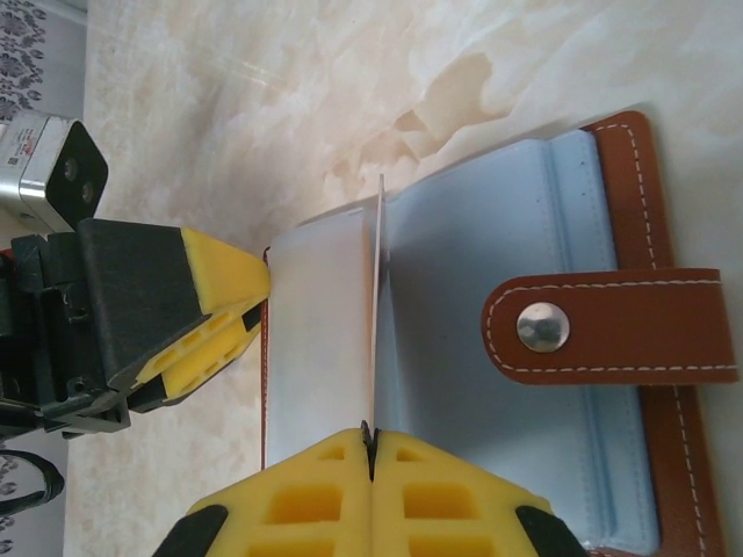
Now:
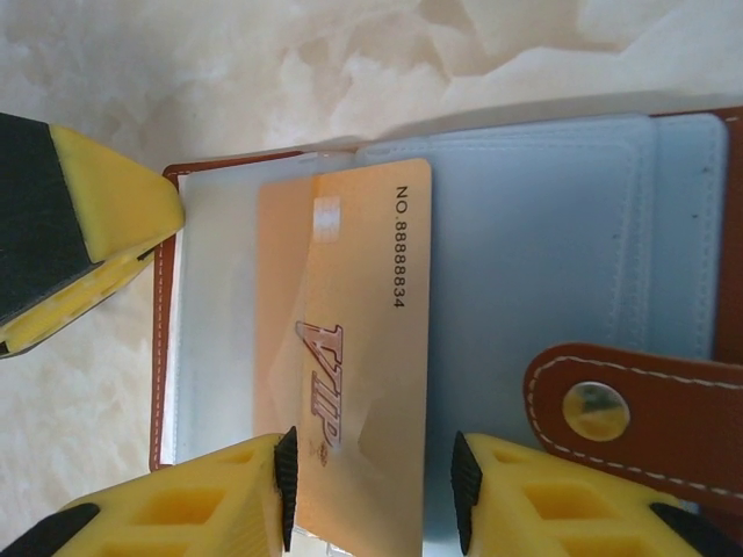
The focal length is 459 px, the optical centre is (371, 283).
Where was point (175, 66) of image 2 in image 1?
[264, 202]
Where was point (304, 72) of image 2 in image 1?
[337, 182]
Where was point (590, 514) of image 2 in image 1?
on the gripper
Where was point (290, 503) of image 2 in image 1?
on the gripper
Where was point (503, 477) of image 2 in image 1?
on the gripper
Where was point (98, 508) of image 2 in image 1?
on the gripper
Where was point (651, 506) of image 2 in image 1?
on the gripper
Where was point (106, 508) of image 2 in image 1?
on the gripper
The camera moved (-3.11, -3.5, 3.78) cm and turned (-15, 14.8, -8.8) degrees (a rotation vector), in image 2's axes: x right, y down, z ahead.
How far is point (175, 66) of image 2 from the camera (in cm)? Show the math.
In image 1: (264, 202)
Lens distortion: small
With the camera's turn undone = (264, 202) rotated by (15, -14.8, 8.8) degrees = (137, 23)
Parallax in y = 23 - 66 = -43 px
Pixels from centre = 23 - 283 = -260 px
Depth = (focal length * move down - pixels from centre * move ahead) / parallax = (459 * (-3.5) - (-260) * 3.78) / (-43) = (-1606.5 - (-982.8)) / (-43) = -623.7 / (-43) = 14.5 cm
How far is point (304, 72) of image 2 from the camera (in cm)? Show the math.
In image 1: (337, 182)
Lens distortion: small
With the camera's turn undone = (337, 182) rotated by (15, -14.8, 8.8) degrees = (231, 20)
Parallax in x = 231 - 304 = -73 px
Pixels from centre = 231 - 371 = -140 px
Depth = (focal length * move right - pixels from centre * move ahead) / parallax = (459 * (-3.11) - (-140) * 3.78) / (-73) = (-1427.49 - (-529.2)) / (-73) = -898.29 / (-73) = 12.3 cm
